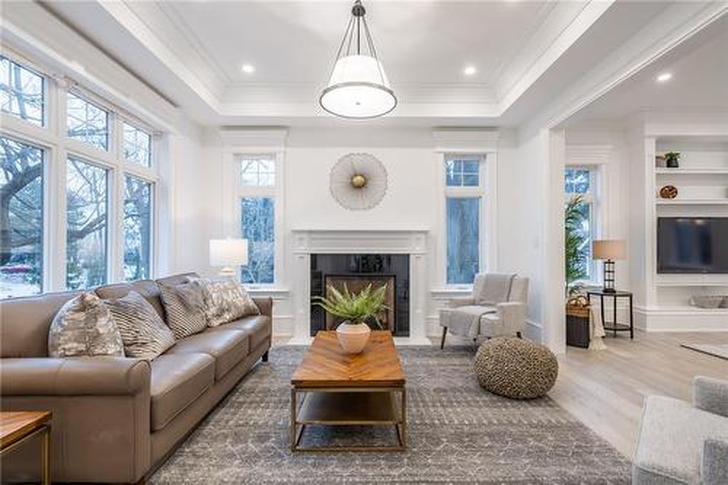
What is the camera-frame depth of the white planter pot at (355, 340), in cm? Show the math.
Opposite edges: (336, 334), (370, 334)
Real size across the view ≈ 23.6 cm
Size in pixels = 370 − 336 = 34 px
Focal length ≈ 350 px
Distance from the camera = focal length × real size / size in pixels = 350 × 23.6 / 34 = 242.9 cm
